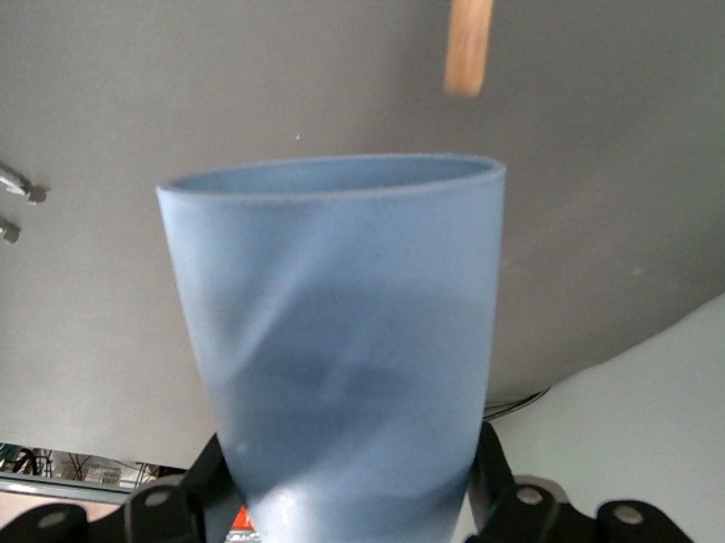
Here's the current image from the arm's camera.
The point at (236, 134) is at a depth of 22 in.
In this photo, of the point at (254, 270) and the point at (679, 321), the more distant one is the point at (679, 321).
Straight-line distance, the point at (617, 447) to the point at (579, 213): 19 in.
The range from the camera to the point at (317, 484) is 4 in.
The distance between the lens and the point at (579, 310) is 32 in.
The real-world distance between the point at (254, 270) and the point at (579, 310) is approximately 32 in.
